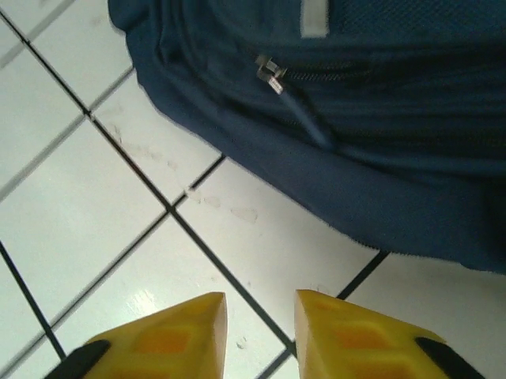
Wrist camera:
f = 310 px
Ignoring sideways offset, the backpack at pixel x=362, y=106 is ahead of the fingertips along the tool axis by 5.4 cm.
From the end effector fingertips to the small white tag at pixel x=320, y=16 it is 10.4 cm.
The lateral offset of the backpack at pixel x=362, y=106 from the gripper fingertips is 4.0 cm to the right.
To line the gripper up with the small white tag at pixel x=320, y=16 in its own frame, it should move 2.3 cm to the right and 8.0 cm up.
